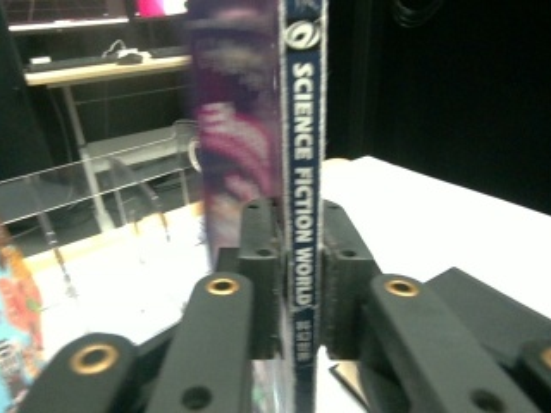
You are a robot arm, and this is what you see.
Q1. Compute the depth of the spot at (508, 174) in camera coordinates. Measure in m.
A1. 1.278 m

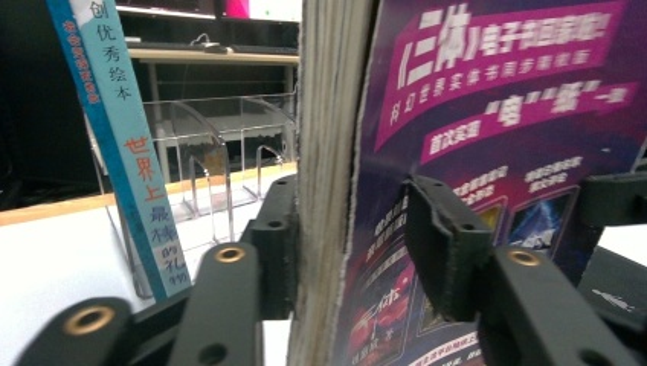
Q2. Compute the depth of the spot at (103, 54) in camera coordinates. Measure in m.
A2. 0.090 m

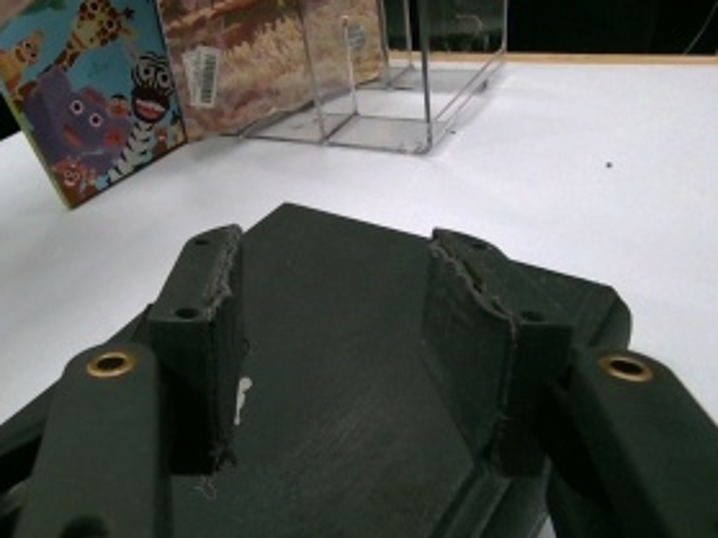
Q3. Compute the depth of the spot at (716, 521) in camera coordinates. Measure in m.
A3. 0.051 m

